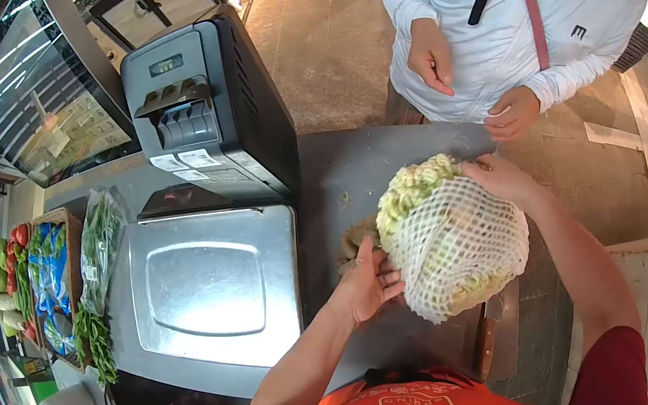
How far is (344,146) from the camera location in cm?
54.9

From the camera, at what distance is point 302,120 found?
135.7cm

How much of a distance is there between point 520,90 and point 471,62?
105 millimetres

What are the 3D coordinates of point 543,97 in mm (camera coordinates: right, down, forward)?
(394, -207, 381)

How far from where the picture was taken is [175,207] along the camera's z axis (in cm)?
50.6

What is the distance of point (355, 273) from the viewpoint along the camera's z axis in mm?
364

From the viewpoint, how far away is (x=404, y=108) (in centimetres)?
75.7

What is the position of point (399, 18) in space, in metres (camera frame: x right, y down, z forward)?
(0.113, -0.314, 0.394)

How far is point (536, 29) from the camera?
0.285 metres

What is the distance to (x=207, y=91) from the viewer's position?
0.665ft

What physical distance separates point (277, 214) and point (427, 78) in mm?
299

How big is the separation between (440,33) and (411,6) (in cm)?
6.6

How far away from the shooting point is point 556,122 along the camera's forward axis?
120.0cm

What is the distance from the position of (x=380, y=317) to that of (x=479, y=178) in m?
0.301

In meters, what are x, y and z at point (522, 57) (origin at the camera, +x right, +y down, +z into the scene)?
(0.321, -0.258, 0.346)

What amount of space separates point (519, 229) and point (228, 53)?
487mm

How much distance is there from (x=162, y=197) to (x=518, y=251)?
0.676 meters

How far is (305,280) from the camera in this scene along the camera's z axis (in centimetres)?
48.3
